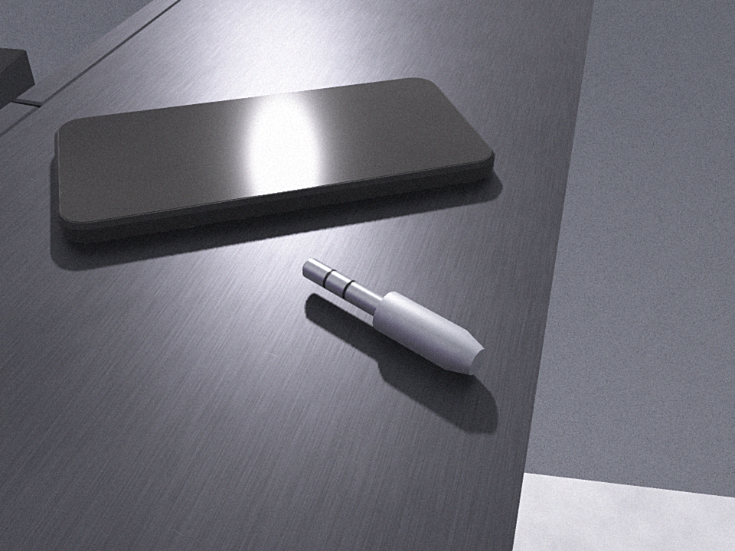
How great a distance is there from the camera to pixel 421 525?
0.556 ft

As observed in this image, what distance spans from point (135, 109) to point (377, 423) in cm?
19.0

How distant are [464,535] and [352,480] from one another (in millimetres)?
28

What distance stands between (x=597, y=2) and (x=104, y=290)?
178.76 inches

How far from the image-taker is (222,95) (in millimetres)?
326

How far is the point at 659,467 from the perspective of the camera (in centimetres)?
186.0

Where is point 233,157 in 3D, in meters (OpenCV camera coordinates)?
(-0.047, -0.042, 0.272)

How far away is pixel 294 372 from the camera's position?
20.4 cm

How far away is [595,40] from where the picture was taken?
3864 mm

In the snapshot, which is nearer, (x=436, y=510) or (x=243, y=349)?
(x=436, y=510)

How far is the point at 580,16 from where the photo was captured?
40.5 centimetres

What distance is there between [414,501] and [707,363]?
218.4 centimetres

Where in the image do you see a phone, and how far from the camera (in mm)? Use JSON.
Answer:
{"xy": [259, 157], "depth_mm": 272}

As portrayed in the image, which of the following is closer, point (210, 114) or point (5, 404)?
point (5, 404)

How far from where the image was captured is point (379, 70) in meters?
0.35

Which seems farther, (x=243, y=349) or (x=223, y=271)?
(x=223, y=271)

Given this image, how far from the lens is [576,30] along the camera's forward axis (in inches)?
15.35

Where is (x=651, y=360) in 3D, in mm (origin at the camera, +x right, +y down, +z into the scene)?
(795, 237, 2141)
